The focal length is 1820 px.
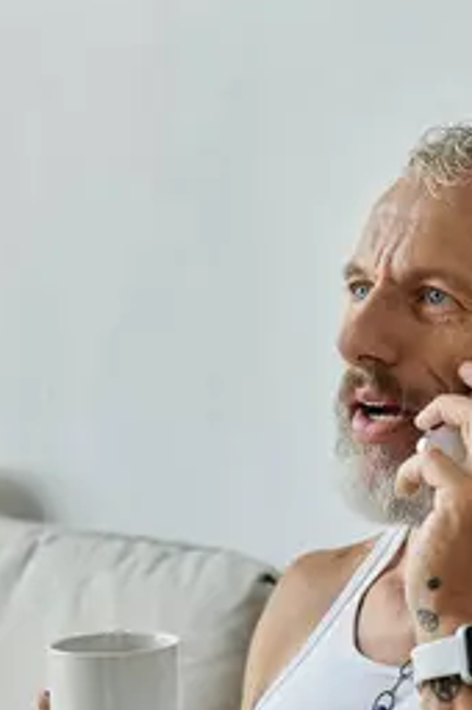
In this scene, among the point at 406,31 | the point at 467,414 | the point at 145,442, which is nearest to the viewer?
the point at 467,414

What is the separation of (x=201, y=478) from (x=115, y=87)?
587 mm

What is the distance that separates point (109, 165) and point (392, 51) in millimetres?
596

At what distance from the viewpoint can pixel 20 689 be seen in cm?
209

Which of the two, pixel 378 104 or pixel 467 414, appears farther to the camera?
pixel 378 104

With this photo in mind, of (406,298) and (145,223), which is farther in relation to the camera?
(145,223)

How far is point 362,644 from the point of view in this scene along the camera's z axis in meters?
1.47

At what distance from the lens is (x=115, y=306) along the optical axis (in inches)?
103

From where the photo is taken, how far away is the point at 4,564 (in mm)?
2237

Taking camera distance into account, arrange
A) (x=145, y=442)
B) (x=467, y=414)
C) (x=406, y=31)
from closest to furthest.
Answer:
1. (x=467, y=414)
2. (x=406, y=31)
3. (x=145, y=442)

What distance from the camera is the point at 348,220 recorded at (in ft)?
7.38

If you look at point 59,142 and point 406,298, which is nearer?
point 406,298

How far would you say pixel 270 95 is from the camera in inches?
93.2

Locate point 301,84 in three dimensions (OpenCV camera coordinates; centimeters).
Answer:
(8, -34, 232)

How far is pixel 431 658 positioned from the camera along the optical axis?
48.1 inches

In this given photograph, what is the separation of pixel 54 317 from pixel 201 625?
932 mm

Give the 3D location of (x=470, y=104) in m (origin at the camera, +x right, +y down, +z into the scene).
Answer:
(0.26, -0.28, 2.07)

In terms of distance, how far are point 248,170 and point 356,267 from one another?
0.88 meters

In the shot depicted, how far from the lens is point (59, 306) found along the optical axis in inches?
108

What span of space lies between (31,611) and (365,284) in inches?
30.9

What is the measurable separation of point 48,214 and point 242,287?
0.48 meters

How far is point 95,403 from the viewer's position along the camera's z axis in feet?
8.74

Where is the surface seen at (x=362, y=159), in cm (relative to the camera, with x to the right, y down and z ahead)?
(15, -24, 223)
